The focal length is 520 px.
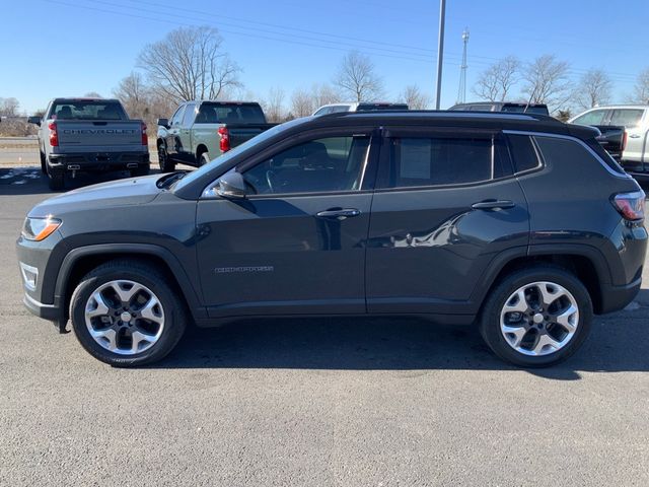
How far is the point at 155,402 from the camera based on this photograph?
331 centimetres

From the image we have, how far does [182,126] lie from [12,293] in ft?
29.1

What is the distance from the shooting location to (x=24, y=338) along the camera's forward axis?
165 inches

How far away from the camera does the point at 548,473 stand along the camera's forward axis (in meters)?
2.66

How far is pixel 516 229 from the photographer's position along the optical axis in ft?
11.7

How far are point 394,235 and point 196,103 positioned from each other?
10631 millimetres

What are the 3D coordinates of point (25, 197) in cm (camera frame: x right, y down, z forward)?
(-651, -101, 1137)

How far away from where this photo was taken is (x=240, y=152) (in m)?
3.78

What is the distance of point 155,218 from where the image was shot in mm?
3555

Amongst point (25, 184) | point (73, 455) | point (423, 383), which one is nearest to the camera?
point (73, 455)

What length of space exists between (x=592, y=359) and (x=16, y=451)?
3.87 m

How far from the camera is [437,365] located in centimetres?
384

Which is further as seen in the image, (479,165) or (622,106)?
(622,106)

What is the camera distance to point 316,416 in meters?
3.17

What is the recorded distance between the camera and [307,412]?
10.5ft

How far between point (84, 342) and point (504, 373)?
3.00 metres

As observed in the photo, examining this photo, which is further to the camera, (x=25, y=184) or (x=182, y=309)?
(x=25, y=184)

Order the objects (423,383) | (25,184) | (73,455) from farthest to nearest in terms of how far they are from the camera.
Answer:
(25,184) > (423,383) > (73,455)

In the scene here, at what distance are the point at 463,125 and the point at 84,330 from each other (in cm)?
306

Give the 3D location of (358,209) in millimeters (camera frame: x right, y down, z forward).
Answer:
(233, -233, 3572)

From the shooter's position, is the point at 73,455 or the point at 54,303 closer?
the point at 73,455

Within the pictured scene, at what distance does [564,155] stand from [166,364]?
3227mm

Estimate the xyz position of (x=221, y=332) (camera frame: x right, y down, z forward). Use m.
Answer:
(-0.88, 0.75, 4.44)
